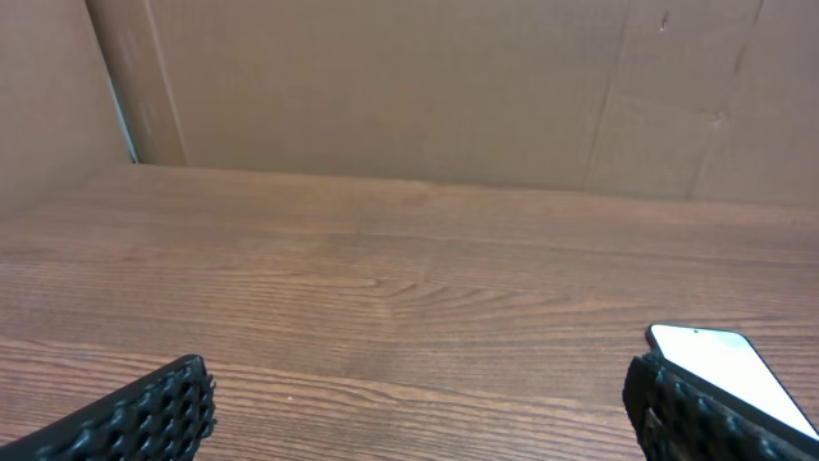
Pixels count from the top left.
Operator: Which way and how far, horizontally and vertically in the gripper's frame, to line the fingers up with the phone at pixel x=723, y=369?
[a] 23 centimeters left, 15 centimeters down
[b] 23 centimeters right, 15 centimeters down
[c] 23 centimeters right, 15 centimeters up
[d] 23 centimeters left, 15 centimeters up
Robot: b
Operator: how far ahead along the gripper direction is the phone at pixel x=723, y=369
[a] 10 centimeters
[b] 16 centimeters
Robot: b
